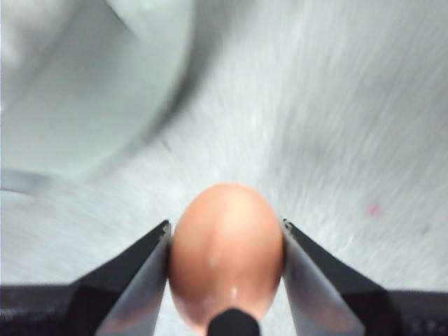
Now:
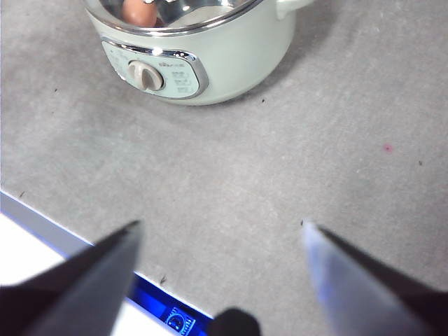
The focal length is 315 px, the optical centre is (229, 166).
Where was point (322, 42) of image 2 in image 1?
[250, 14]
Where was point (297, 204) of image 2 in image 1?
hidden
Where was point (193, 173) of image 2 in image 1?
hidden
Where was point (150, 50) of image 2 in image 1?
out of view
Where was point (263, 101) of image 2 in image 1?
[169, 147]
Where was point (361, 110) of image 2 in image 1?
[329, 144]
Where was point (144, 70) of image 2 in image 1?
out of view
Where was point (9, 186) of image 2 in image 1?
out of view
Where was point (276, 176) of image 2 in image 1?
hidden
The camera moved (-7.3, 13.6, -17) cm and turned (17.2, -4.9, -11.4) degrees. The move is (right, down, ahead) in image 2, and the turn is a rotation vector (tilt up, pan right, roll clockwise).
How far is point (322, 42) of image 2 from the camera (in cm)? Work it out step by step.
In image 1: (250, 14)
Lens distortion: small
With the camera's turn undone = (250, 14) rotated by (-17.2, 4.9, 11.4) degrees = (293, 126)
Parallax in y = 126 - 42 = 84 px
Pixels from centre = 126 - 166 = -40 px
Depth = (focal length × move down - pixels from centre × move ahead) / parallax = (315 × 13.6 - (-40) × (-17)) / 84 = (4284 - 680) / 84 = 3604 / 84 = 42.9 cm
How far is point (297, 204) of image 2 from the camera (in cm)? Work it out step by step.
In image 1: hidden, so can't triangulate
Depth by eye ≈ 35.2 cm
